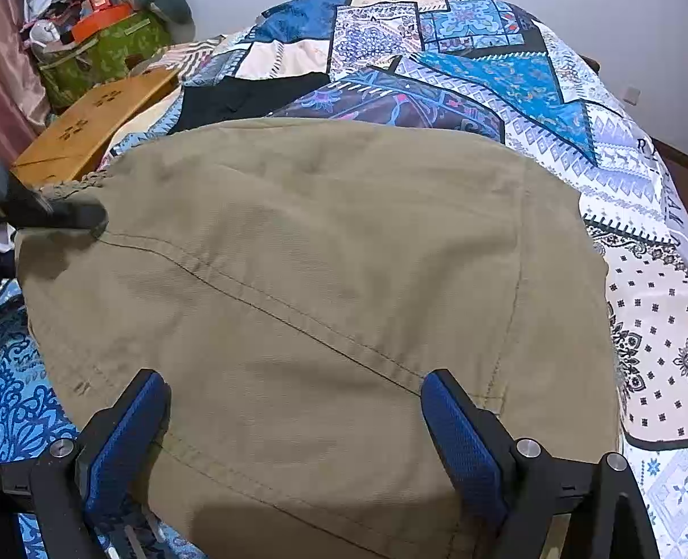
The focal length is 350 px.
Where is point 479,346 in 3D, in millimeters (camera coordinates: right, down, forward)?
(54, 25, 129)

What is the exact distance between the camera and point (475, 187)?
0.652 ft

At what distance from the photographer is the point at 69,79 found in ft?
3.51

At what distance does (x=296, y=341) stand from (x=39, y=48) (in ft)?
6.51

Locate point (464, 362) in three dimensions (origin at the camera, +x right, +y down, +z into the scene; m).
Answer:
(0.046, 0.030, 0.125)

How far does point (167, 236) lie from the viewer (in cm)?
15.0

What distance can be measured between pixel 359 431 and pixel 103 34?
1648 mm

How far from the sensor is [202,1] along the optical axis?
1173 mm

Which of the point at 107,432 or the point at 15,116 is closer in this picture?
the point at 107,432

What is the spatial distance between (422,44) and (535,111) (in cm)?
32.6

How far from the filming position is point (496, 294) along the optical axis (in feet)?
0.48

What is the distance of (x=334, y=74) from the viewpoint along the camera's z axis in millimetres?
528

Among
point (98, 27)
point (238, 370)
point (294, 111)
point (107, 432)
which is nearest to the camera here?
point (107, 432)

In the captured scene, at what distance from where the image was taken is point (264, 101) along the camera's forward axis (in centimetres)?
46.3

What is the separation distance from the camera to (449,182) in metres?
0.20

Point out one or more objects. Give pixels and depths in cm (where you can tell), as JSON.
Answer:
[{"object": "green bag", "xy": [101, 55], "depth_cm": 99.2}, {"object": "wooden board", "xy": [95, 129], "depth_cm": 52.9}, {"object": "patchwork bedspread", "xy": [471, 55]}]

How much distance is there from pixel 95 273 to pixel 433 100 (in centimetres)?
30.8

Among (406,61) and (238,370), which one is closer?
(238,370)
